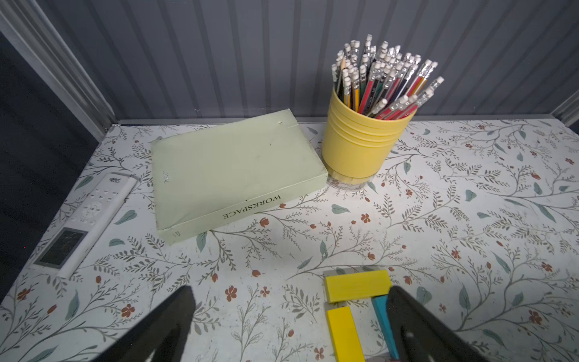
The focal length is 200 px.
Given the pale green book and the yellow pencil cup, return the one closer to the camera.
A: the yellow pencil cup
B: the pale green book
Answer:
A
Give me a length estimate for the yellow blocks.
A: 92 mm
B: 63 mm
Answer:
A
Let me know the depth of the yellow blocks.
A: 481 mm
B: 156 mm
C: 89 mm
D: 274 mm
Answer:
D
Say how far the white remote at pixel (90,216) is from the yellow blocks at pixel (356,285).
A: 276 mm
B: 403 mm
Answer:
B
Give me the range from the camera to the white remote.
A: 215 mm
B: 440 mm
C: 307 mm
D: 629 mm
Answer:
C
